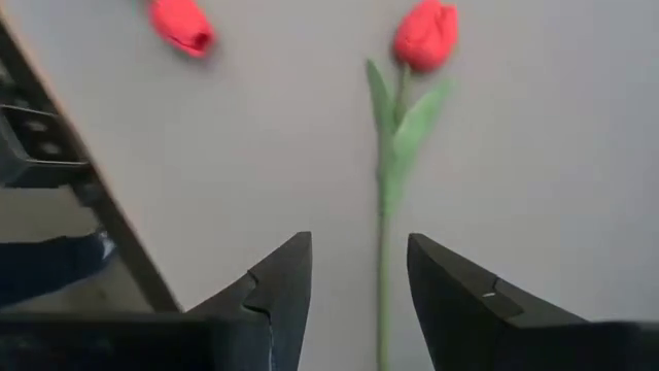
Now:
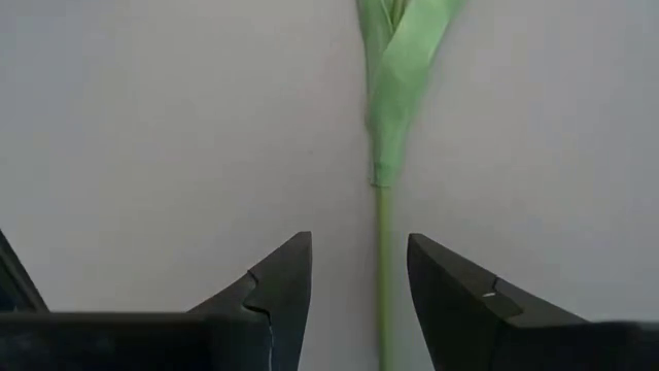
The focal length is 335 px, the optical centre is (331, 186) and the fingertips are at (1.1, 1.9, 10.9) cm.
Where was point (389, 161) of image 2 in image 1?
[390, 200]
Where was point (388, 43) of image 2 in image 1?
[397, 130]
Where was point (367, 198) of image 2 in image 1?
[372, 223]
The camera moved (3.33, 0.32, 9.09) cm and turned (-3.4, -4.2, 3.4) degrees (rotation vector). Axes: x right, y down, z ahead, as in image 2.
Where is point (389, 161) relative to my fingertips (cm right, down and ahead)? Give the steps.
Same point in image 1: (390, 200)
Lens distortion: small
Corrected for the turn = (390, 200) rotated by (3.4, 4.2, -3.4) degrees = (416, 176)
Parallax in x = 416 - 389 = 27 px
Pixels from centre = 416 - 331 = 85 px
Depth = (focal length · move right - pixels from centre · move ahead) / parallax = (335 · 3.33 - 85 · 9.09) / 27 = (1115.55 - 772.65) / 27 = 342.9 / 27 = 12.7 cm
Right of the camera = (x - centre x) · depth / focal length = (389 - 331) · 12.7 / 335 = 2.2 cm
Down from the camera = (y - centre y) · depth / focal length = (161 - 186) · 12.7 / 335 = -0.9 cm
From the fingertips = (right, down, depth) - fingertips = (2.2, -0.9, 12.7) - (1.1, 1.9, 10.9) = (1.1, -2.8, 1.8) cm
Would the fingertips close on that exact spot? no
